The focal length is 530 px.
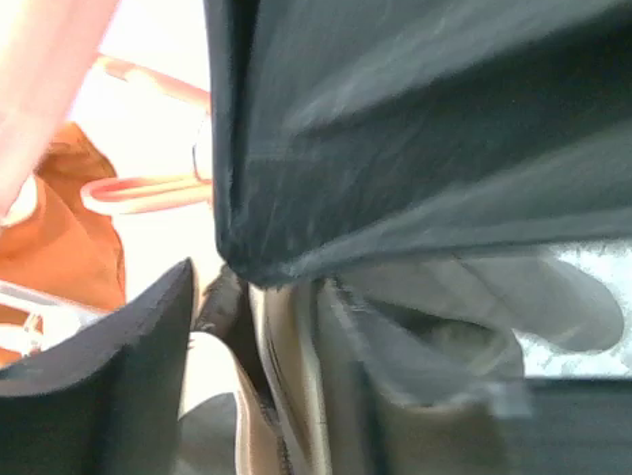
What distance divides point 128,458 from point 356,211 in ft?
0.177

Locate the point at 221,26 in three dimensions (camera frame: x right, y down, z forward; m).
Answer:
(-0.011, -0.026, 0.062)

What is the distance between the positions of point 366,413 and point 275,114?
0.129ft

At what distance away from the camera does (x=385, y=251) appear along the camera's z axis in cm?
7.4

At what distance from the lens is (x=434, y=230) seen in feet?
0.223

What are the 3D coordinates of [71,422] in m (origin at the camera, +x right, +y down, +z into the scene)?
(-0.029, 0.022, 0.061)

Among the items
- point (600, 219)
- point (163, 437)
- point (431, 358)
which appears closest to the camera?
point (600, 219)

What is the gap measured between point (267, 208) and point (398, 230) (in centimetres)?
2.0

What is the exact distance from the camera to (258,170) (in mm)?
77

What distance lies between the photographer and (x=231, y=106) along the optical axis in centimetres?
7.0

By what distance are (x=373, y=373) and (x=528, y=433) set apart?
0.043 m

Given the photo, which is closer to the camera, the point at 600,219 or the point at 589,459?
the point at 589,459

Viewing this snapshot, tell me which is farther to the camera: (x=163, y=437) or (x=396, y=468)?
(x=163, y=437)

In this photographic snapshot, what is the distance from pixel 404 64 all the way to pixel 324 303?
7.0 centimetres

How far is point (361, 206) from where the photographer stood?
0.240 feet

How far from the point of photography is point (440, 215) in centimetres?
6.7

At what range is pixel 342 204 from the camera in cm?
7.4

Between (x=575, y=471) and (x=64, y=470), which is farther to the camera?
(x=64, y=470)

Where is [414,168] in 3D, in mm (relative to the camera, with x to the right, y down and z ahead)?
(12, -9, 67)

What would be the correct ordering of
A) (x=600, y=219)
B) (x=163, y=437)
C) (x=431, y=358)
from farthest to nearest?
(x=163, y=437) → (x=431, y=358) → (x=600, y=219)

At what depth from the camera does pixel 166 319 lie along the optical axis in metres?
0.108

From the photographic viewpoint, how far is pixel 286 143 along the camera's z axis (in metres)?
0.072
